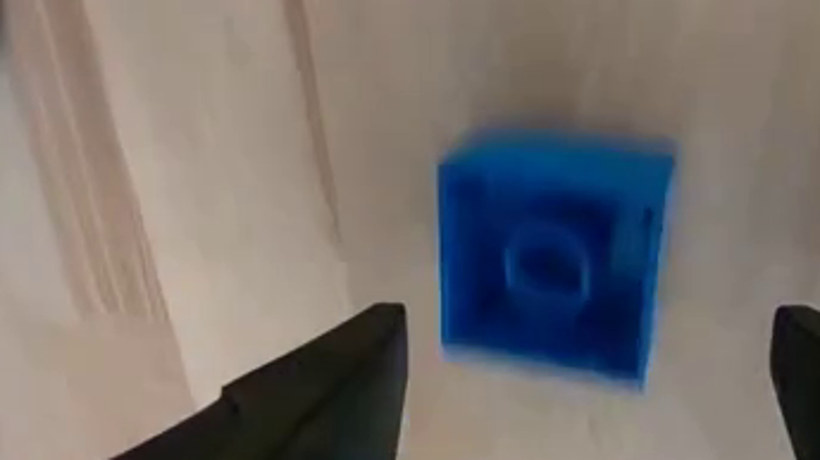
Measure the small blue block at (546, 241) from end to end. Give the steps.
Physical size ≈ 3.6 cm
Endpoints: (531, 361), (561, 134)
Size in the image = √((561 − 531)² + (361 − 134)²) = 229 px
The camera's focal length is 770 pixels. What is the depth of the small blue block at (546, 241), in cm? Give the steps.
Distance from the camera = focal length × physical size ÷ size in the image = 770 × 3.6 ÷ 229 = 12.1 cm
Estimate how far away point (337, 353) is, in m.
0.08
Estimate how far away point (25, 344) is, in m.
0.19
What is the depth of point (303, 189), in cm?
14.1
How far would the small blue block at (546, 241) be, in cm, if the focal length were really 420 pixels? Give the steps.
Distance from the camera = focal length × physical size ÷ size in the image = 420 × 3.6 ÷ 229 = 6.6 cm
